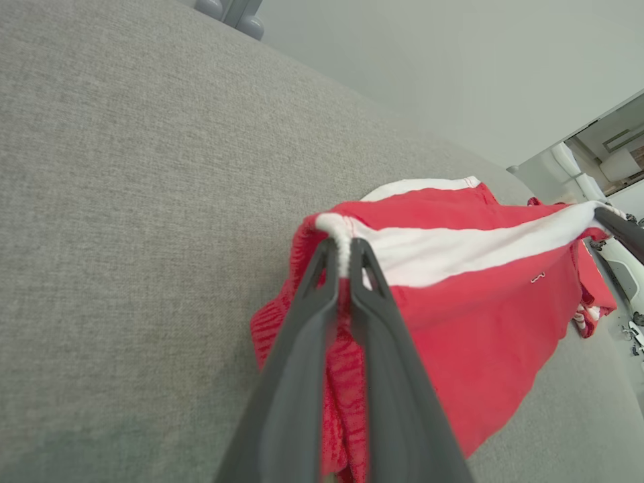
> How far is pixel <48, 191> from me, looking through this camera? Answer in m. Digits only.
0.126
> Would you say pixel <244, 374> lies more than 0.3 m from where the camera is? Write 1 for yes and 0 for no.
0
> i need the depth for pixel <385, 116>
Answer in m. Digits only.
0.352
> Which is at a greater distance from the camera, pixel <235, 67> or pixel <636, 196>?
pixel <636, 196>
